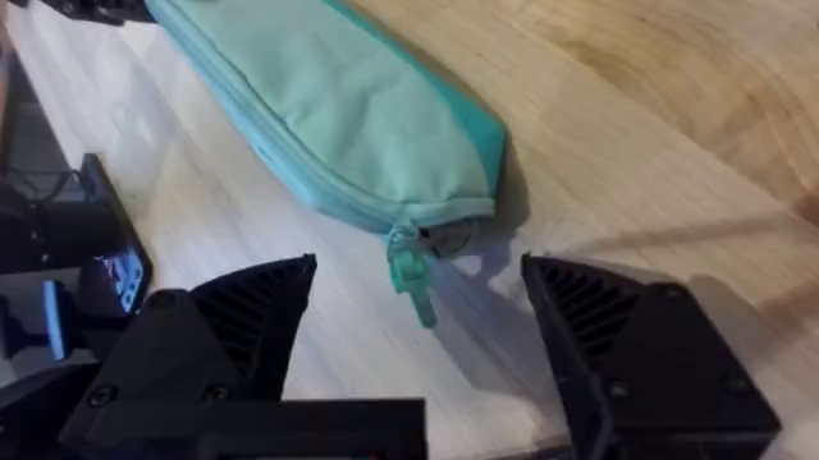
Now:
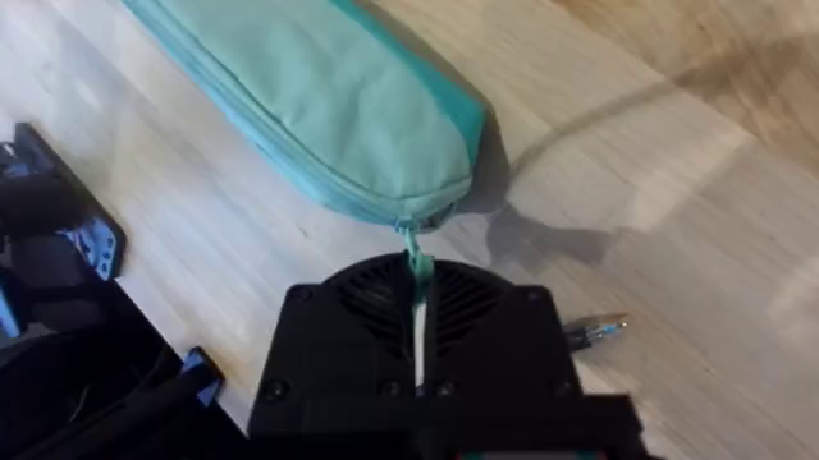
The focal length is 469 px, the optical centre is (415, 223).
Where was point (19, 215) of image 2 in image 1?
[62, 236]
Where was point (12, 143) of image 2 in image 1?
[78, 172]
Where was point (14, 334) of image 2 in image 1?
[59, 356]
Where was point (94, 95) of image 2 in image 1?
[150, 132]
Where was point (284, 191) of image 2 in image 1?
[297, 239]
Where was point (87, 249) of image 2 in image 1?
[117, 278]
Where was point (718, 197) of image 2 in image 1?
[770, 296]
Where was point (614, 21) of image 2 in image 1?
[649, 85]
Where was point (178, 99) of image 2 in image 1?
[218, 140]
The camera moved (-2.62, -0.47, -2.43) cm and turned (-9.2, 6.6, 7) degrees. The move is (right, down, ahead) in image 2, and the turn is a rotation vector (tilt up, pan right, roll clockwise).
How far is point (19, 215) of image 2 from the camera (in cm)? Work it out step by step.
In image 1: (62, 236)
Lens distortion: small
Without the rotation = (62, 236) rotated by (9.2, -6.6, -7) degrees = (-31, 209)
Shift in x = -31 − 19 = -50 px
Pixels from centre = -31 − 415 = -446 px
Depth = (focal length × move right − pixels from centre × move ahead) / shift = (469 × (-2.62) − (-446) × (-2.43)) / (-50) = (-1228.78 − 1083.78) / (-50) = -2312.56 / (-50) = 46.3 cm
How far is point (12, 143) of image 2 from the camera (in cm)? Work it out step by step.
In image 1: (78, 172)
Lens distortion: small
Without the rotation = (78, 172) rotated by (9.2, -6.6, -7) degrees = (-31, 136)
Shift in x = -31 − 12 = -43 px
Pixels from centre = -31 − 415 = -446 px
Depth = (focal length × move right − pixels from centre × move ahead) / shift = (469 × (-2.62) − (-446) × (-2.43)) / (-43) = (-1228.78 − 1083.78) / (-43) = -2312.56 / (-43) = 53.8 cm
